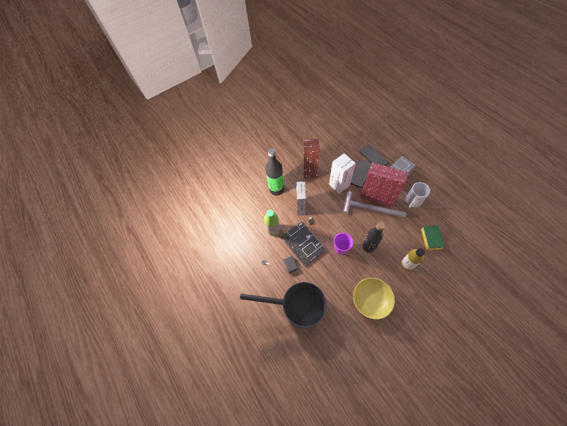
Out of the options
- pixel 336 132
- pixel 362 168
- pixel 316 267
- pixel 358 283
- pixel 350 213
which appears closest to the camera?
pixel 358 283

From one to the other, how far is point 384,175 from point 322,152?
42.9 centimetres

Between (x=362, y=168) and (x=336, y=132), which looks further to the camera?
(x=336, y=132)

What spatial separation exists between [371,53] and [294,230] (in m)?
1.309

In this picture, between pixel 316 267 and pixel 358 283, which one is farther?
pixel 316 267

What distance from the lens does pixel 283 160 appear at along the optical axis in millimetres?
1603

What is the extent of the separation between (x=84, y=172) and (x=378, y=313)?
1630 mm

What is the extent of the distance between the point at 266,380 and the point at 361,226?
2.484ft

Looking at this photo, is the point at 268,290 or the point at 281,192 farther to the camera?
the point at 281,192

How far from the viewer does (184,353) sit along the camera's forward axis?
3.976 ft

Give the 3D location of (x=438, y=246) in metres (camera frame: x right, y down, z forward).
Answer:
(0.667, 0.142, 1.314)

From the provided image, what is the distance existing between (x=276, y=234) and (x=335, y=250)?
276 mm

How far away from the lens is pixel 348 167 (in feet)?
4.368

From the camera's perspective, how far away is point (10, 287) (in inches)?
54.05

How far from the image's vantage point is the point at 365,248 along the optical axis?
4.382ft

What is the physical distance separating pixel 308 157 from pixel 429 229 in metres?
0.622

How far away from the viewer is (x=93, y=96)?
1.900 m

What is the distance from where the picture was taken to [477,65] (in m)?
1.832

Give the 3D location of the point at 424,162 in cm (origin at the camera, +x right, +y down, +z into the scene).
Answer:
(71.4, -25.7, 154.8)

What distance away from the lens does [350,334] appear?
3.964ft

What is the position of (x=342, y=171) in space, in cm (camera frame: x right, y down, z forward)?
(25.8, -18.1, 132.9)

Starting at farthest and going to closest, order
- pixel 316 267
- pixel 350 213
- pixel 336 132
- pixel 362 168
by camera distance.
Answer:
pixel 336 132 > pixel 362 168 > pixel 350 213 > pixel 316 267

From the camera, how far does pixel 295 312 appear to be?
1254 millimetres
